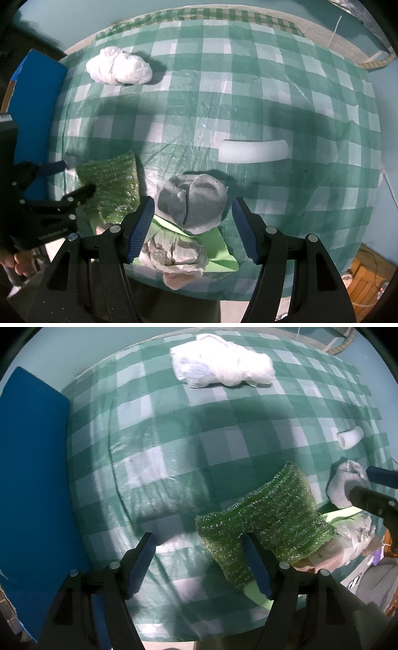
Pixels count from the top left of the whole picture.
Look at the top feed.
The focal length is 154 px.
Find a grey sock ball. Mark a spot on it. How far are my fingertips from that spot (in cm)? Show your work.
Where the fingertips would meet: at (194, 202), depth ~ 12.9 cm
Grey sock ball: at (193, 201), depth ~ 11.9 cm
Ahead = object depth - fingertip depth = 11.9 - 12.9 = -1.0 cm
Right of the fingertips ~ -0.1 cm
Down from the fingertips ~ -0.4 cm
Distance = sqrt(ahead**2 + right**2 + down**2) = sqrt((-1.0)**2 + (-0.1)**2 + (-0.4)**2) = 1.1 cm
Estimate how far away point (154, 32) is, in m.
0.168
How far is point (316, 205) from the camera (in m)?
0.131
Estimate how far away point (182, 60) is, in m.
0.160
